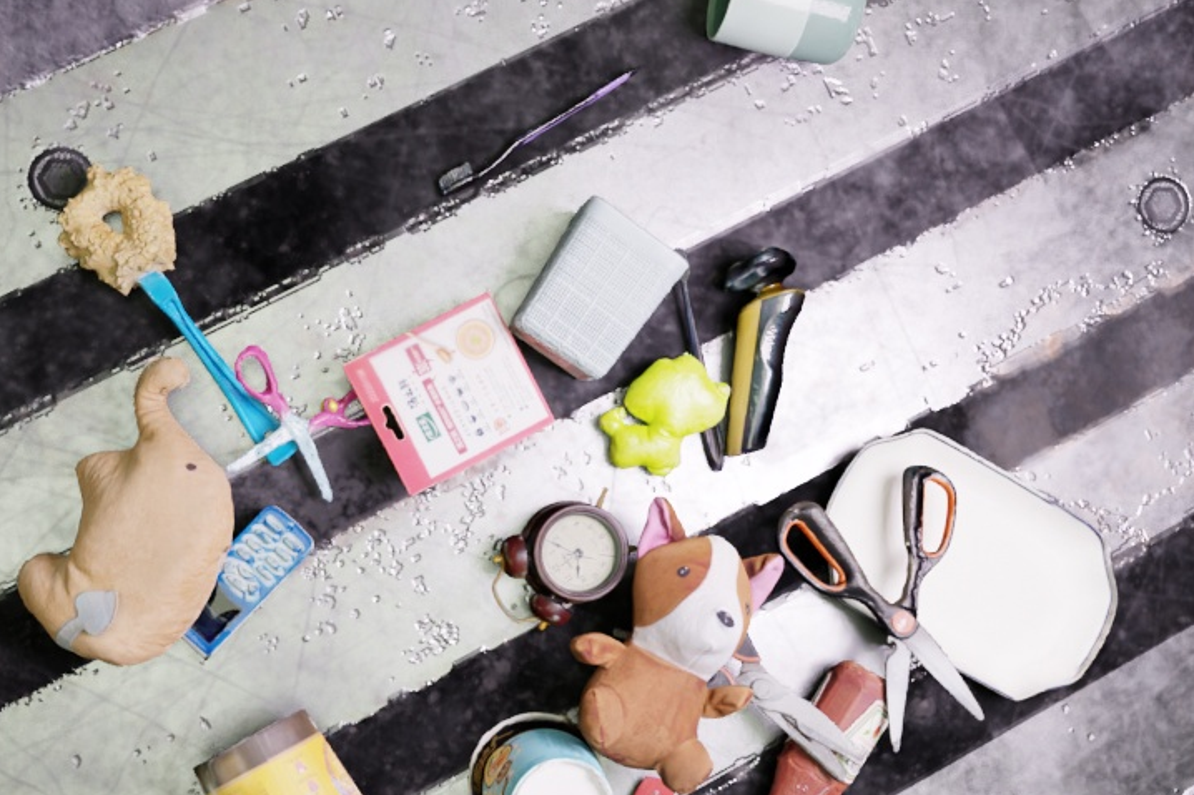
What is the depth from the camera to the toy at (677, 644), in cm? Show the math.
Edges: (726, 540), (613, 763)
True size across the view ≈ 18.8 cm
Apparent size = √((726 - 613)² + (763 - 540)²) = 250 px
Focal length ≈ 1530 px
Depth = focal length · true size / apparent size = 1530 · 18.8 / 250 = 115.1 cm
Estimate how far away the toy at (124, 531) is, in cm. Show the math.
Edges: (186, 363), (42, 627)
True size across the view ≈ 22.0 cm
Apparent size = √((186 - 42)² + (627 - 363)²) = 301 px
Depth = focal length · true size / apparent size = 1530 · 22.0 / 301 = 111.8 cm
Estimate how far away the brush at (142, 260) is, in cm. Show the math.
Edges: (62, 161), (277, 427)
True size across the view ≈ 25.6 cm
Apparent size = √((277 - 62)² + (427 - 161)²) = 342 px
Depth = focal length · true size / apparent size = 1530 · 25.6 / 342 = 114.5 cm
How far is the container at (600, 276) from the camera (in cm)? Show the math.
Edges: (643, 227), (546, 359)
True size across the view ≈ 12.4 cm
Apparent size = √((643 - 546)² + (359 - 227)²) = 164 px
Depth = focal length · true size / apparent size = 1530 · 12.4 / 164 = 115.7 cm
